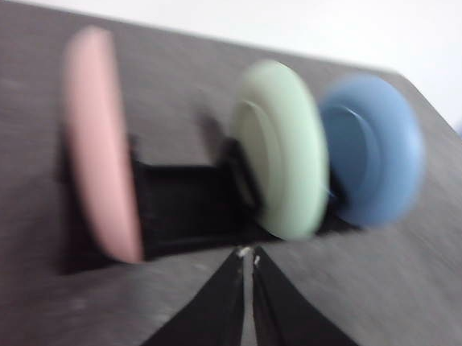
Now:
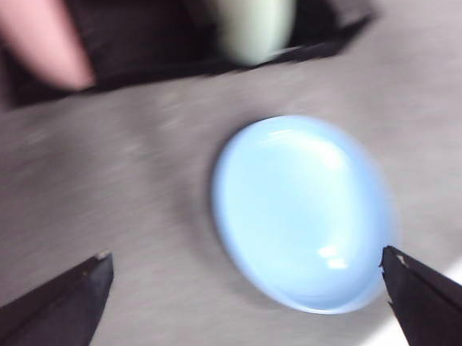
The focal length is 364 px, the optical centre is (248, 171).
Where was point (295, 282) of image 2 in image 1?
out of view
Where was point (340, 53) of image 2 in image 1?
[370, 230]
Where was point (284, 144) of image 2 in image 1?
hidden
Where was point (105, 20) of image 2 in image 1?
[160, 194]
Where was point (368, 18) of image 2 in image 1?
hidden
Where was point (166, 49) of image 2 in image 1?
[209, 221]
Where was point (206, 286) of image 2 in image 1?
out of view
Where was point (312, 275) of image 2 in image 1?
out of view
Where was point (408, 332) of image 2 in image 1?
on the gripper
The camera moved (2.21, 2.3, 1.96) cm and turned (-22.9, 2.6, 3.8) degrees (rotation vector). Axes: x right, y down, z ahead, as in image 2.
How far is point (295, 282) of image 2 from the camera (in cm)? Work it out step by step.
In image 1: out of view, so can't triangulate
Depth ≈ 34.8 cm
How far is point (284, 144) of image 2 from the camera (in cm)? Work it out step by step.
In image 1: hidden, so can't triangulate
Depth ≈ 40.2 cm
